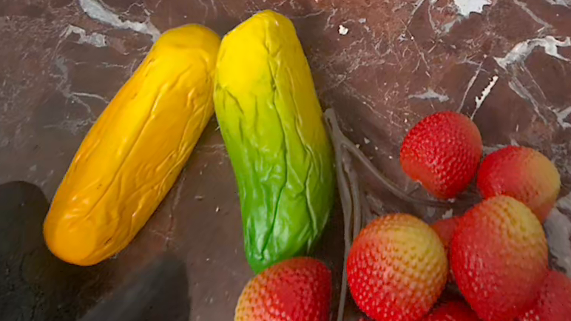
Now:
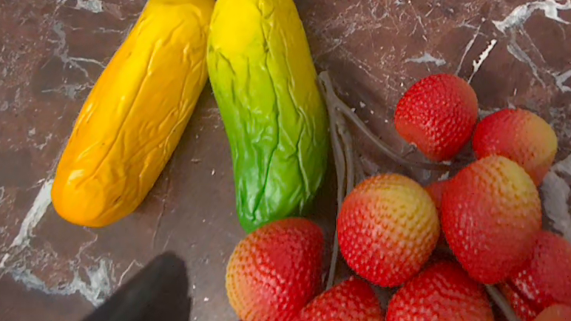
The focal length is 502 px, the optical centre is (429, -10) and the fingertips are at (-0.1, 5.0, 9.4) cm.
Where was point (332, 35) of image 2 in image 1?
[336, 71]
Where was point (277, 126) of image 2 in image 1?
[286, 165]
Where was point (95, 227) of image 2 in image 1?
[88, 266]
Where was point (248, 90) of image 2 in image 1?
[256, 129]
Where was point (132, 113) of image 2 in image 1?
[131, 155]
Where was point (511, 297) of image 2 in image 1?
out of view
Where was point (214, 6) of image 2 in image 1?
[221, 43]
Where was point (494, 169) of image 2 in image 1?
[502, 210]
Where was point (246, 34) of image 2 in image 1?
[254, 72]
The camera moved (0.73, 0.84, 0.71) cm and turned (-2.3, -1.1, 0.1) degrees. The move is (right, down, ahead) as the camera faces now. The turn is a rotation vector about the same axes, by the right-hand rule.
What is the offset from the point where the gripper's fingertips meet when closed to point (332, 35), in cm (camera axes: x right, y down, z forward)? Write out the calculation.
Same point in image 1: (336, 71)
Lens distortion: small
Without the rotation = (336, 71) rotated by (2.3, 1.1, -0.1) degrees = (347, 50)
Disparity in x = 347 - 332 = 15 px
Pixels from centre = 347 - 429 = -82 px
Depth = (focal length * move right - pixels from centre * move ahead) / disparity = (502 * 0.73 - (-82) * 0.71) / 15 = (366.46 - (-58.22)) / 15 = 424.68 / 15 = 28.3 cm
Right of the camera ~ -5.4 cm
Down from the camera ~ 2.4 cm
Offset = (right, down, depth) - fingertips = (-5.4, 2.4, 28.3) - (-0.1, 5.0, 9.4) = (-5.3, -2.6, 18.9) cm
Between the fingers? no
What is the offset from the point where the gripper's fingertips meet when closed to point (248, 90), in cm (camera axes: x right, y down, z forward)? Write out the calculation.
Same point in image 1: (256, 129)
Lens distortion: small
Without the rotation = (256, 129) rotated by (2.3, 1.1, -0.1) degrees = (269, 107)
Disparity in x = 269 - 248 = 21 px
Pixels from centre = 269 - 429 = -160 px
Depth = (focal length * move right - pixels from centre * move ahead) / disparity = (502 * 0.73 - (-160) * 0.71) / 21 = (366.46 - (-113.6)) / 21 = 480.06 / 21 = 22.9 cm
Right of the camera ~ -8.2 cm
Down from the camera ~ 4.3 cm
Offset = (right, down, depth) - fingertips = (-8.2, 4.3, 22.9) - (-0.1, 5.0, 9.4) = (-8.1, -0.7, 13.5) cm
Between the fingers? no
